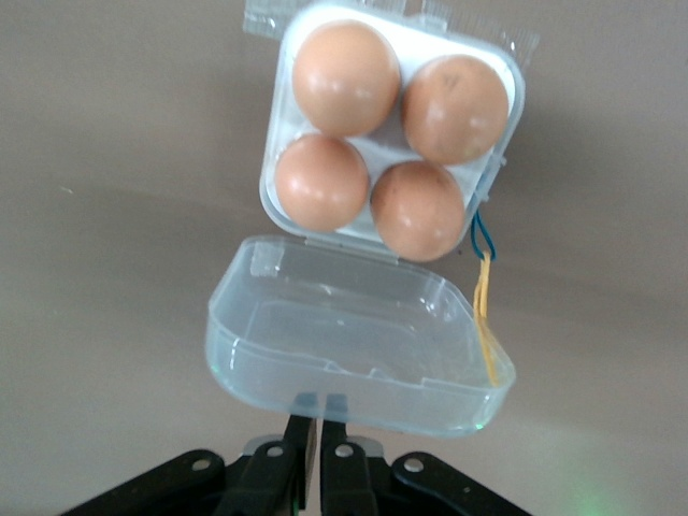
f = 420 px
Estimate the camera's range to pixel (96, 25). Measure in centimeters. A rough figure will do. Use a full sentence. The range from the camera to pixel (96, 25) is 19 centimeters.
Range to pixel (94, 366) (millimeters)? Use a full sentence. Measured from the camera, pixel (94, 366) is 309 millimeters away.
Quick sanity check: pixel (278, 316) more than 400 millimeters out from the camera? nope
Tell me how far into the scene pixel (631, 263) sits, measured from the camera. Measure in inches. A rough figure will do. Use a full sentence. The range from the camera to pixel (631, 263) is 10 inches.
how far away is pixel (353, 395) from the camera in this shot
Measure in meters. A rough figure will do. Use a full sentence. Pixel (353, 395) has a depth from the camera of 0.14 meters.
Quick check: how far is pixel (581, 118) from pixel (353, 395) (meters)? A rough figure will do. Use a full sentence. Measured in 3D, the distance from pixel (581, 118) to pixel (353, 395) is 0.18 meters.
